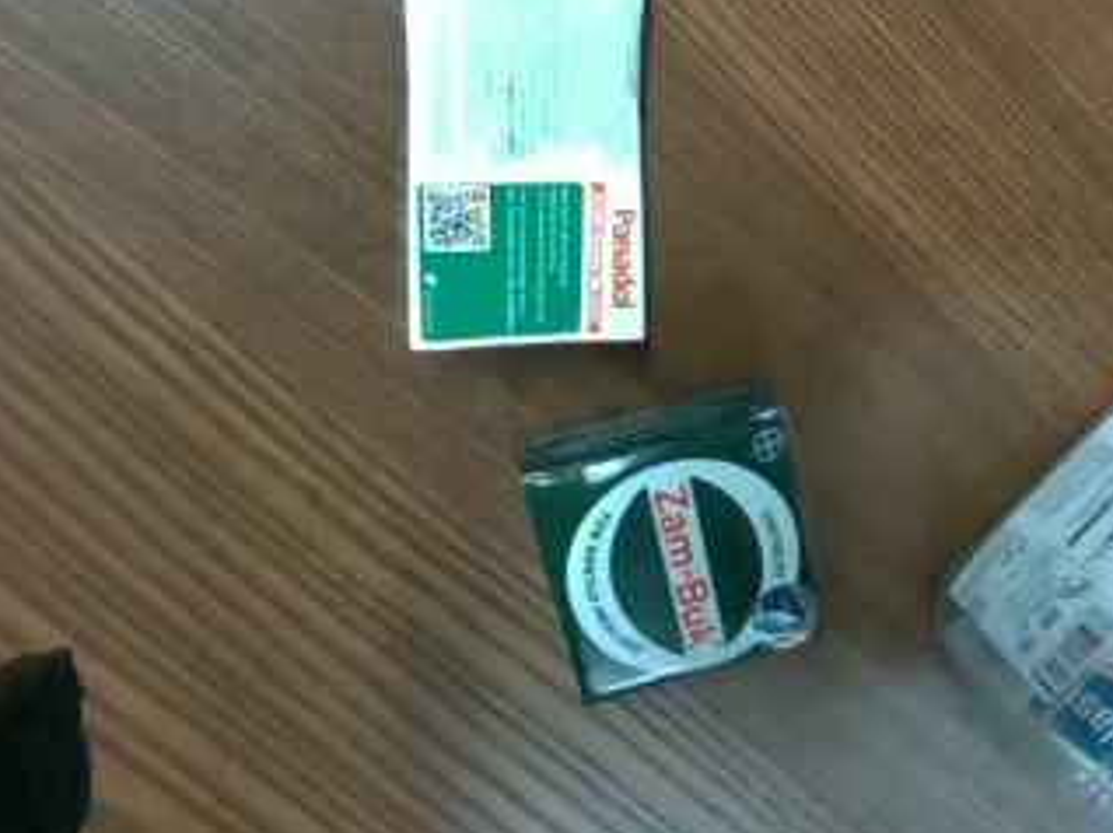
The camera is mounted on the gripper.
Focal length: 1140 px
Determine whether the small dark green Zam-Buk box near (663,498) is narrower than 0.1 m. yes
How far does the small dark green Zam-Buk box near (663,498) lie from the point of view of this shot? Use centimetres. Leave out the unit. 25.8
